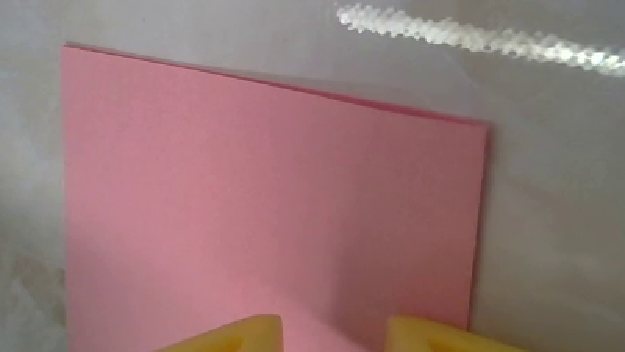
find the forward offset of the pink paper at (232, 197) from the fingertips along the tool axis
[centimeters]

Depth-wise, along the approach, the pink paper at (232, 197) lies in front of the fingers by 2.3 cm.

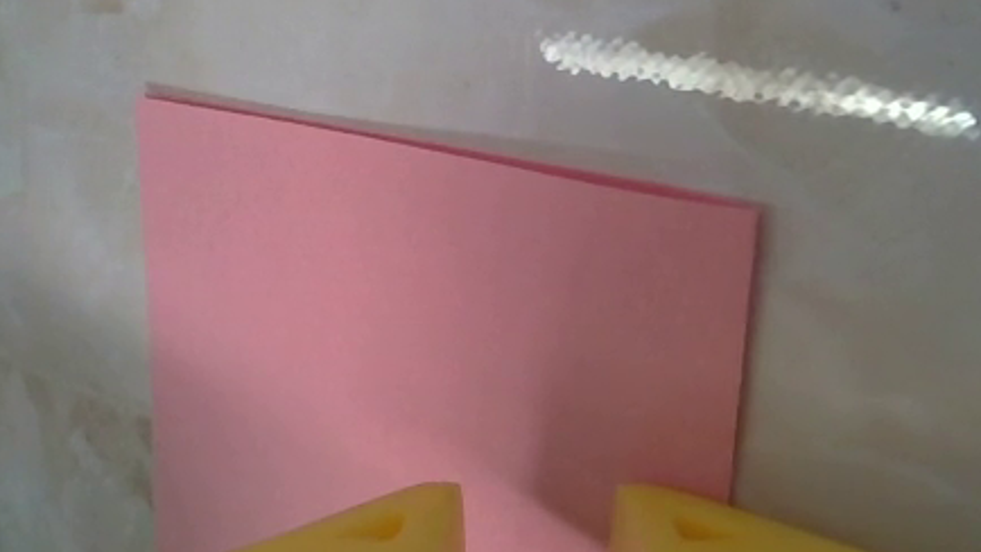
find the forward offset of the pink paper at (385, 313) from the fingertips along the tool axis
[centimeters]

Depth-wise, along the approach, the pink paper at (385, 313) lies in front of the fingers by 2.3 cm.

